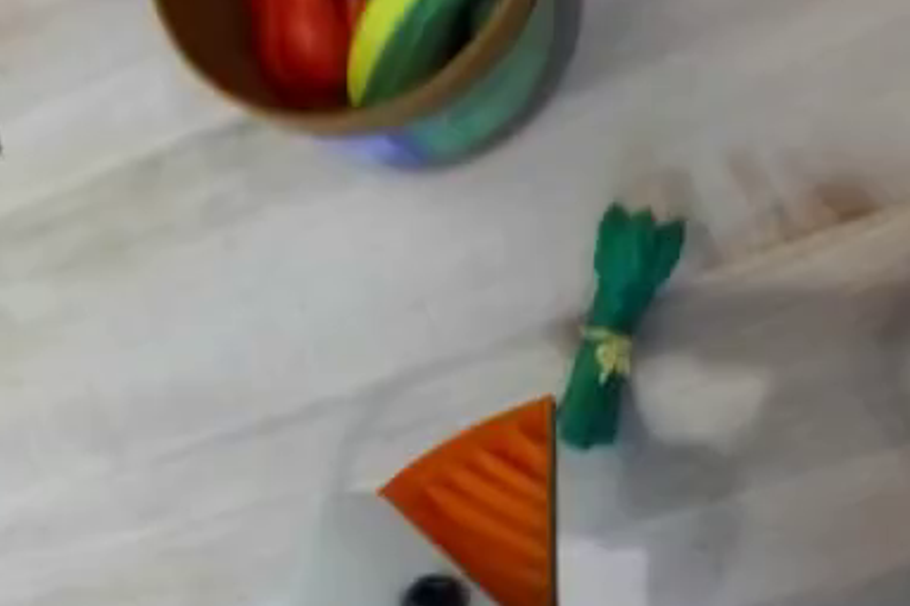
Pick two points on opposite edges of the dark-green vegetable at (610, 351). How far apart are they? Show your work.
Actual size: about 9.5 cm
Endpoints: (587, 448), (646, 210)
Size in the image = sqrt((646 - 587)^2 + (448 - 210)^2) = 245 px
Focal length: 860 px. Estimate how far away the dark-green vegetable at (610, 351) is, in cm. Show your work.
Distance from the camera = focal length * actual size / size in the image = 860 * 9.5 / 245 = 33.3 cm
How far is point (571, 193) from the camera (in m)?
0.37
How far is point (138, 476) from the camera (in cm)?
40.7
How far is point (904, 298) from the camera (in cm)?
33.9
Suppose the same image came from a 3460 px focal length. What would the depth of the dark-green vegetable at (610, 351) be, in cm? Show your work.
Distance from the camera = focal length * actual size / size in the image = 3460 * 9.5 / 245 = 134.2 cm
